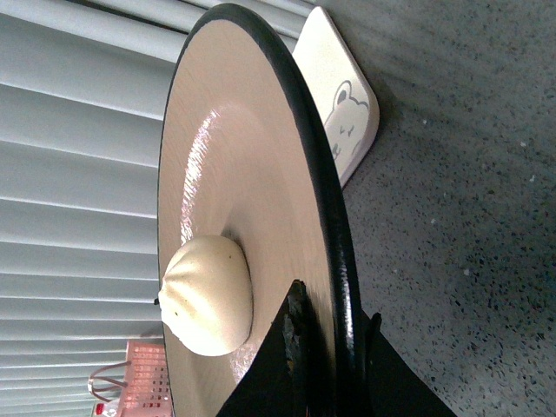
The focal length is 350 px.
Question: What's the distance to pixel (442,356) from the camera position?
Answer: 0.186 metres

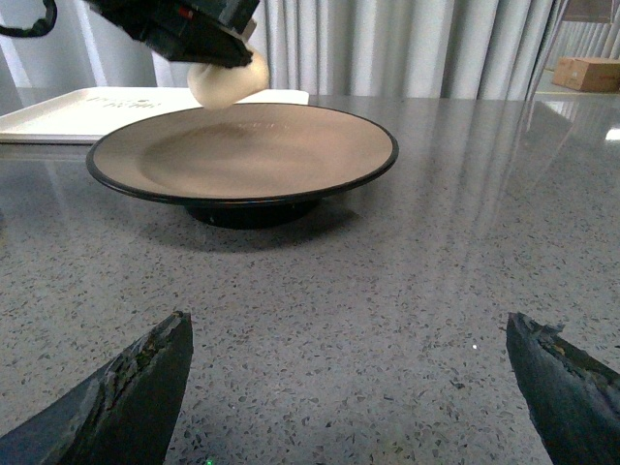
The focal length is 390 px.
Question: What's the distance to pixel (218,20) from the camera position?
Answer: 0.242 metres

